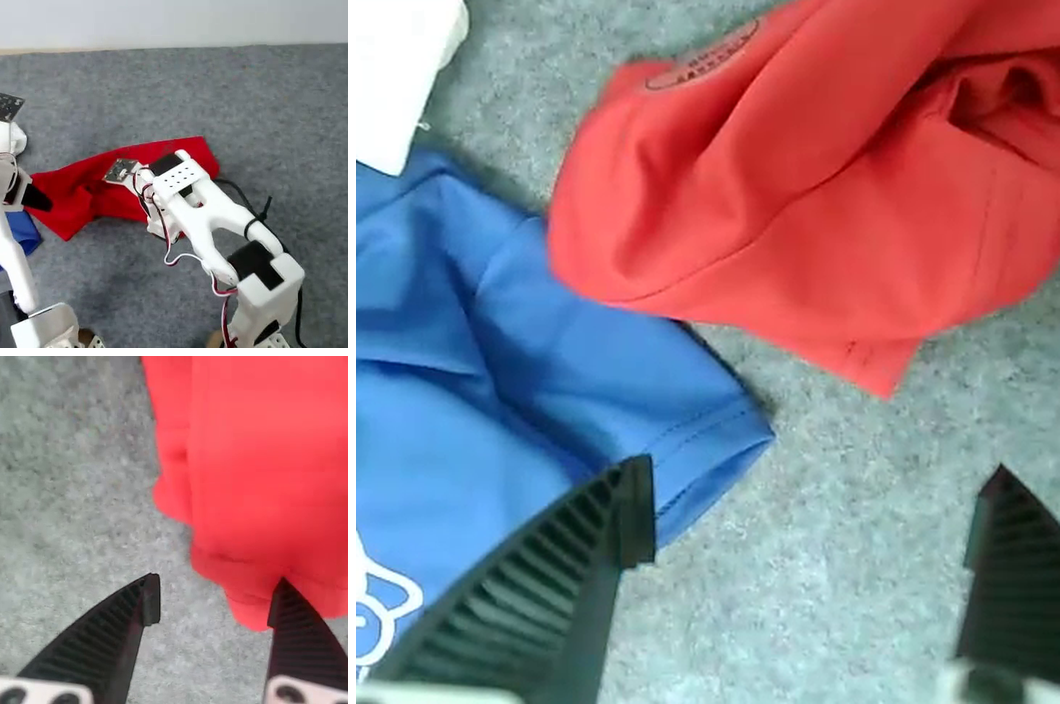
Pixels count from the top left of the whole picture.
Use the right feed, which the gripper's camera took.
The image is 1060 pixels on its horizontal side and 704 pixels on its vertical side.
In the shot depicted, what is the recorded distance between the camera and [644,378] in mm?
218

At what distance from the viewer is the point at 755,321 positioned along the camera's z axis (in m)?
0.194

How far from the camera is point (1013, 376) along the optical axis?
0.220 metres

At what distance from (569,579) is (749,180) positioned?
11.1cm

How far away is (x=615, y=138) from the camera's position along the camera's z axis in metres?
0.181

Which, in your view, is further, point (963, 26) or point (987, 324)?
point (987, 324)

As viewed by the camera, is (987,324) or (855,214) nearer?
(855,214)

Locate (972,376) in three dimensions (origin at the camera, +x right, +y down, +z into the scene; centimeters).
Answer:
(8.3, 0.8, 22.0)

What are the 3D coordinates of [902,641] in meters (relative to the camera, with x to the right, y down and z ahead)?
(0.066, 0.098, 0.239)

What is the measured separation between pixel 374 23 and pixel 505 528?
0.448ft

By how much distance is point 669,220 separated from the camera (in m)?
0.182

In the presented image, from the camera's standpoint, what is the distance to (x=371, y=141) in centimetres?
18.9

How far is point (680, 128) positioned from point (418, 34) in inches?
2.89

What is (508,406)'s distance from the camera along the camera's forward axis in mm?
221

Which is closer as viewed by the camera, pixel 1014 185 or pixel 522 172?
pixel 1014 185

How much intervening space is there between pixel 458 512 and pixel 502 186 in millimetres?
99

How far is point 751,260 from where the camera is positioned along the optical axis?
0.183 meters

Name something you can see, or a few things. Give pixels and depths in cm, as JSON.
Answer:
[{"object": "blue shirt", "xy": [389, 389], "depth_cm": 19.2}, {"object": "red shirt", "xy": [851, 189], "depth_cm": 18.9}]
